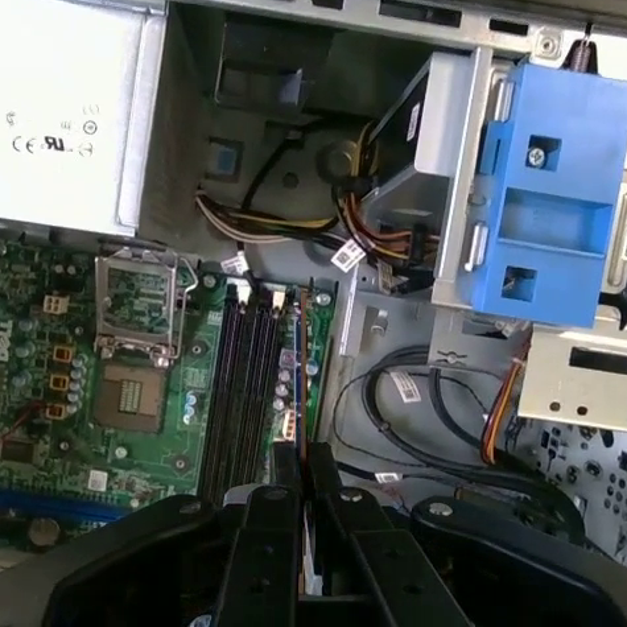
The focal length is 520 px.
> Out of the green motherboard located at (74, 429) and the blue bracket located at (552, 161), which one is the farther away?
the green motherboard
